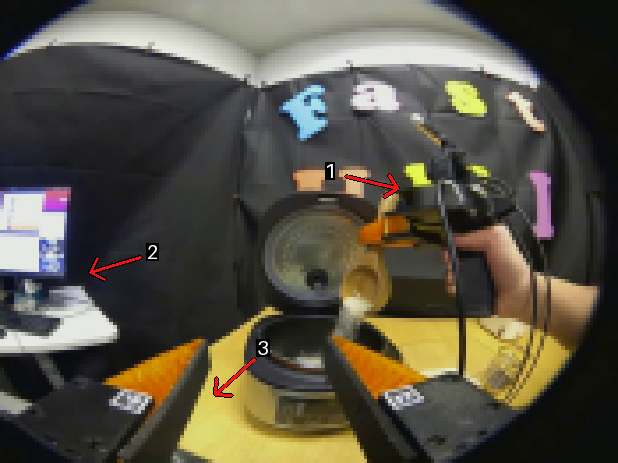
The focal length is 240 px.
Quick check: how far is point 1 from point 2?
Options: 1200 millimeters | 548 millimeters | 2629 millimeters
1200 millimeters
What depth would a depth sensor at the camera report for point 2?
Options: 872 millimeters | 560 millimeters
560 millimeters
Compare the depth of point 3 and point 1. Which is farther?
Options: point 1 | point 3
point 1
